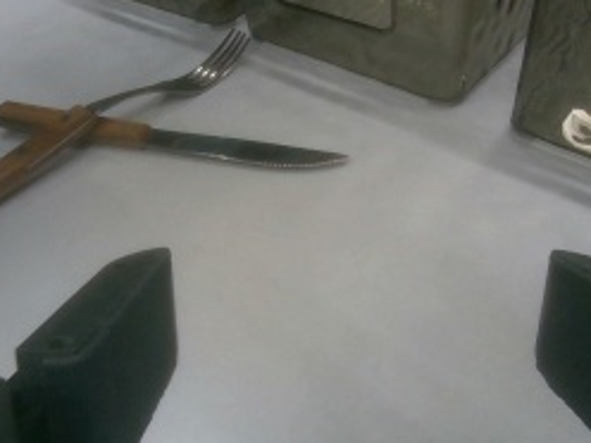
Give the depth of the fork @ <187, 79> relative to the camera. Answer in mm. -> 306 mm
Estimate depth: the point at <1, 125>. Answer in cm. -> 29.9 cm
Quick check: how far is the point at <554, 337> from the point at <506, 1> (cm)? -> 20.6 cm
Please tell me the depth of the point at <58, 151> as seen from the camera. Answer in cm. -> 26.1 cm
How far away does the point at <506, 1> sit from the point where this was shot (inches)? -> 9.7 in
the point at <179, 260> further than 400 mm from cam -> No
